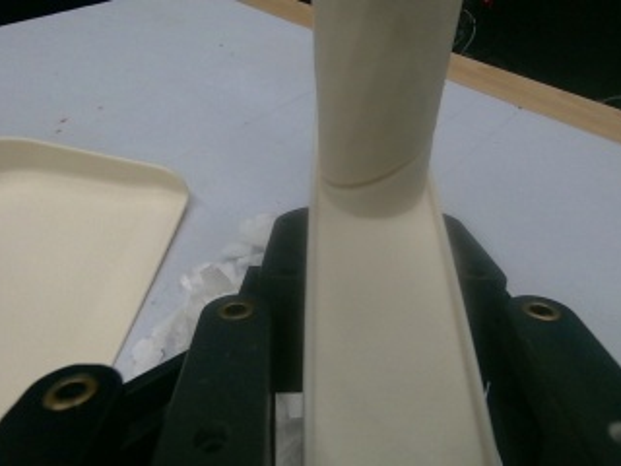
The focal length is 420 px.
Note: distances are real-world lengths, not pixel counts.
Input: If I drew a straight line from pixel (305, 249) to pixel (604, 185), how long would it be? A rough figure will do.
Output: 9 inches
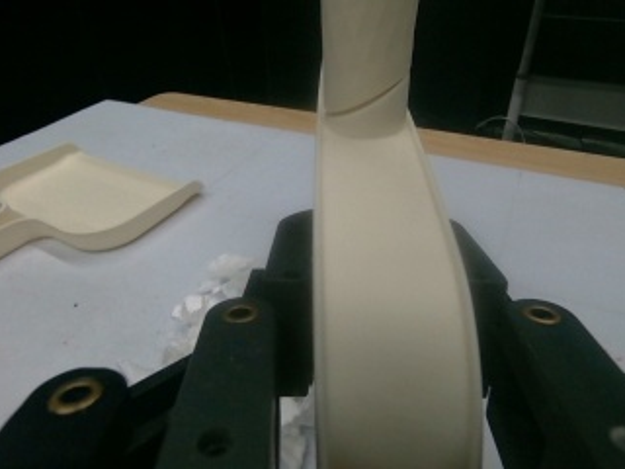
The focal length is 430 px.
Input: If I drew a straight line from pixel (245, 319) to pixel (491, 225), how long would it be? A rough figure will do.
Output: 11 inches
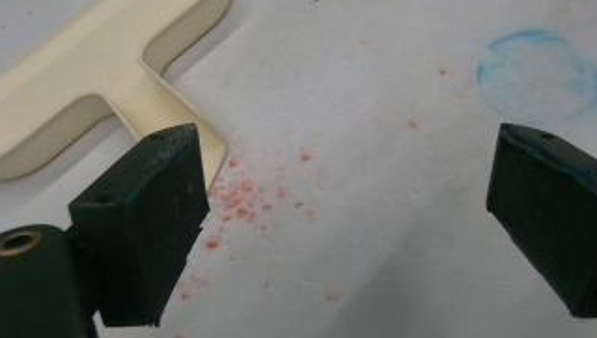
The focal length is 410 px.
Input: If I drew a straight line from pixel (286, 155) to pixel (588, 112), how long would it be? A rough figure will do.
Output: 5 inches
